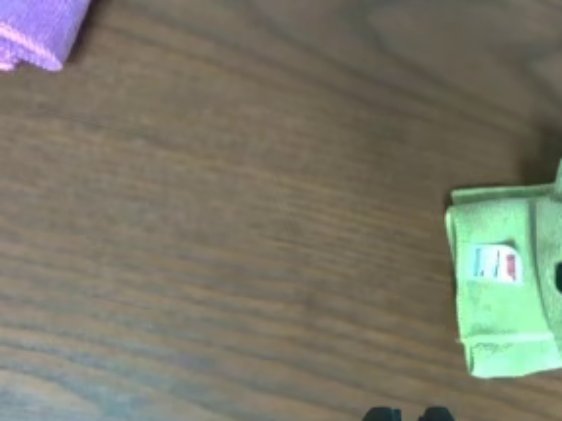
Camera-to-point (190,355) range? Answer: approximately 35.3 centimeters
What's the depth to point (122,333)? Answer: approximately 35.2 centimeters
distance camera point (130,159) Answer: approximately 36.8 centimeters
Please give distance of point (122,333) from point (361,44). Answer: approximately 21.6 centimeters
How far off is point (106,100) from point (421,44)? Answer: approximately 18.9 centimeters
